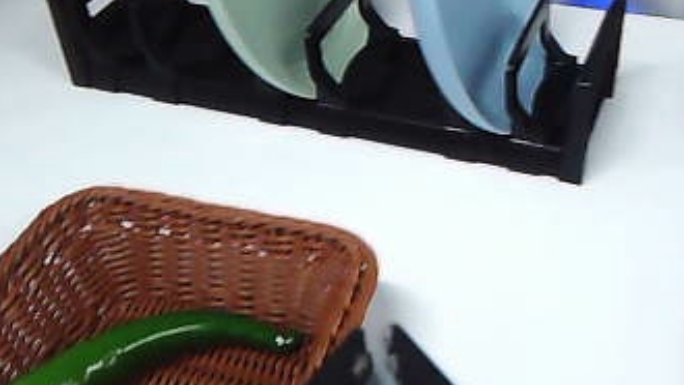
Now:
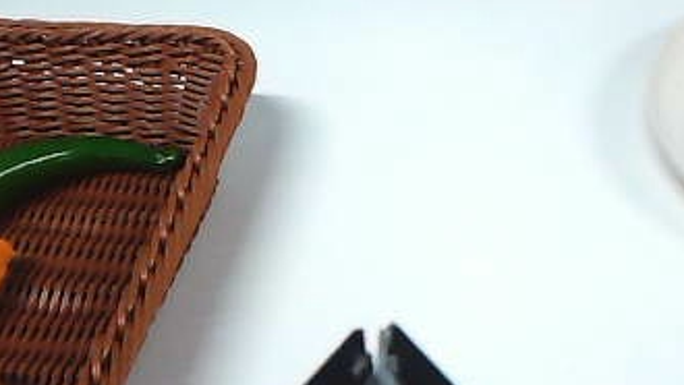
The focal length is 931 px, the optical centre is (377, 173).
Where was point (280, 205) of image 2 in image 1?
out of view
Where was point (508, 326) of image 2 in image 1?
out of view
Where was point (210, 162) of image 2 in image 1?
hidden
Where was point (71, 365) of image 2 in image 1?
out of view
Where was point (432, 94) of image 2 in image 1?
[534, 301]
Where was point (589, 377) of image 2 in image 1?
out of view
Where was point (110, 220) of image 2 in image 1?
out of view
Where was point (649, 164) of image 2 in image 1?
out of view
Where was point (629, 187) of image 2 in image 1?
out of view
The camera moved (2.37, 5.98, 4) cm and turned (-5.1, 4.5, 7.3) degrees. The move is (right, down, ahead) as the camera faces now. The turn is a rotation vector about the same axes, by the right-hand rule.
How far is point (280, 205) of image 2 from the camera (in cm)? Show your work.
Match in image 1: out of view, so can't triangulate
Depth by eye ~ 45.8 cm
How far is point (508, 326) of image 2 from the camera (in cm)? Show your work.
Match in image 1: out of view, so can't triangulate
Depth by eye ~ 39.6 cm
